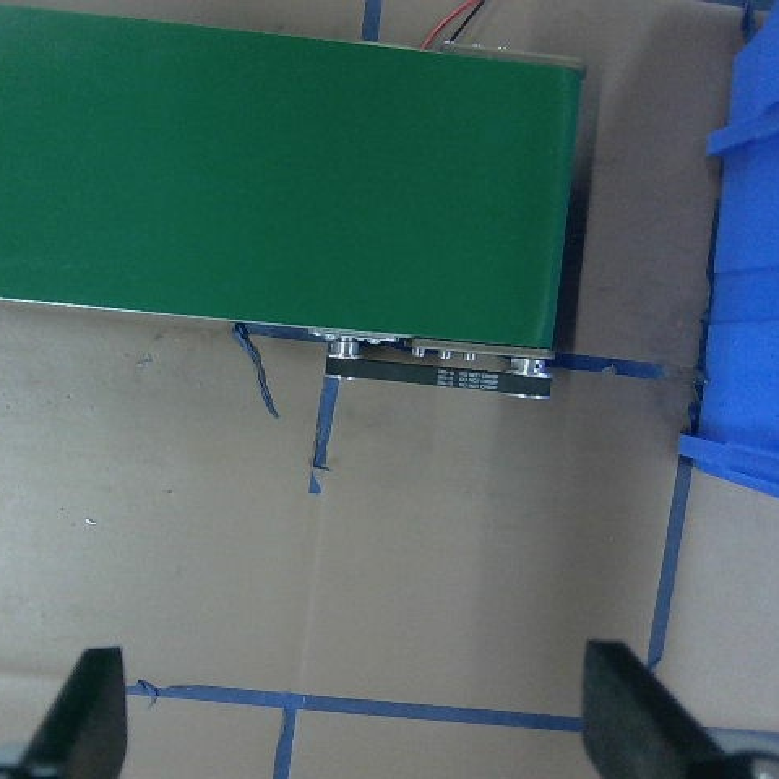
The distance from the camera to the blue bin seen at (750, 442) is 42.7 centimeters.
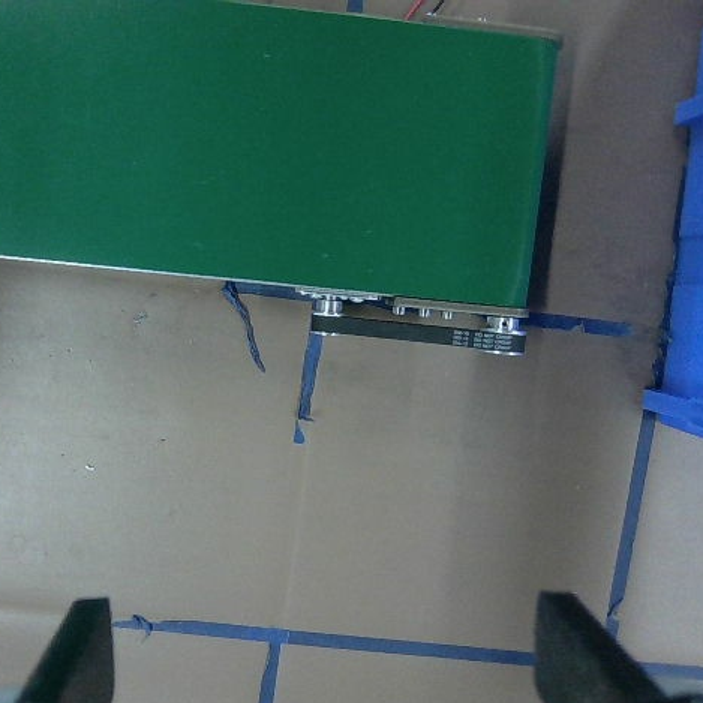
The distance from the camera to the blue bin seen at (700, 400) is 42.1 centimeters.
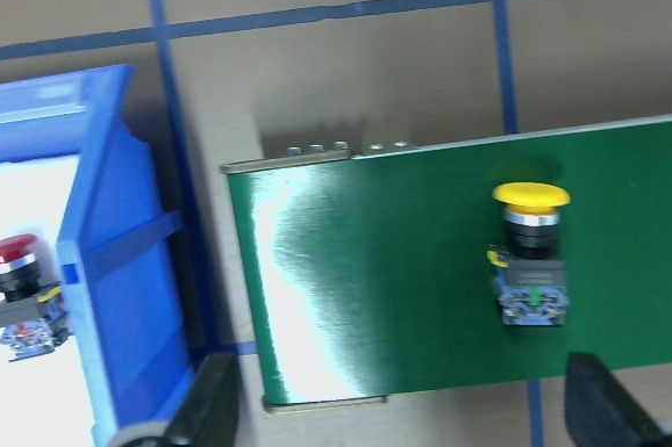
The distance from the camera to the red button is 34.7 centimeters.
